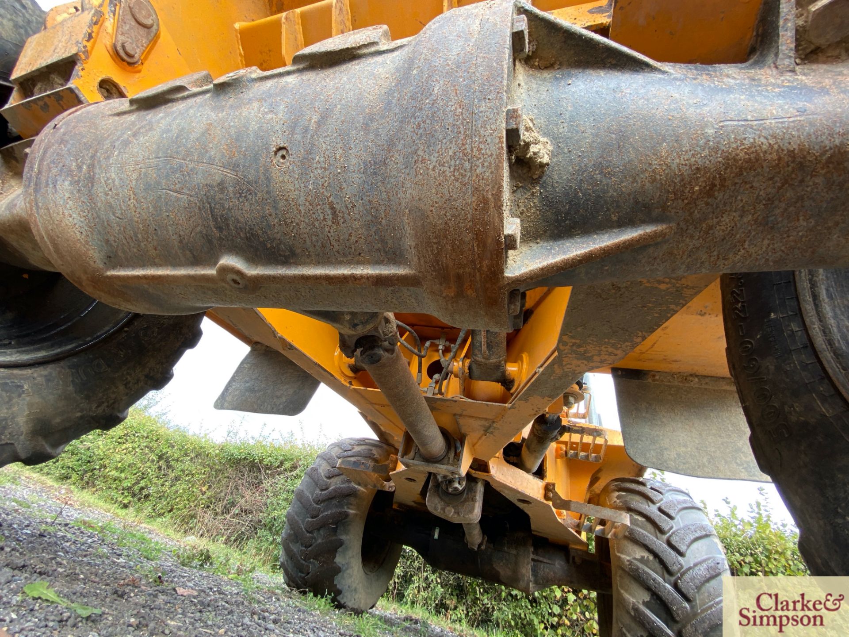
Need the farther of the steel bracket at (598, 514) and the metal tube at (404, 397) from the camera.
A) the metal tube
B) the steel bracket
B
Depth estimate for the black rubber tyre at (338, 533), please.
A) 7.39 m
B) 13.89 m
C) 3.93 m
D) 2.09 m
C
Which is the far one, the spot at (440, 206) or the spot at (174, 222)?
A) the spot at (174, 222)
B) the spot at (440, 206)
A
What distance is there between the black rubber tyre at (338, 533) and the spot at (716, 410)?
A) 5.73 m
B) 2.66 m
C) 12.36 m
B
How far from the camera would you say the spot at (572, 110) is?
A) 1.34 m
B) 4.43 m
C) 0.74 m
D) 2.44 m
A
depth of the spot at (716, 410)
A) 2.72 m
B) 5.20 m
C) 0.74 m
D) 1.42 m
A
How far is it from the steel bracket at (598, 514) over to the metal tube at (404, 397)?
A) 1.68 m
B) 0.97 m
A
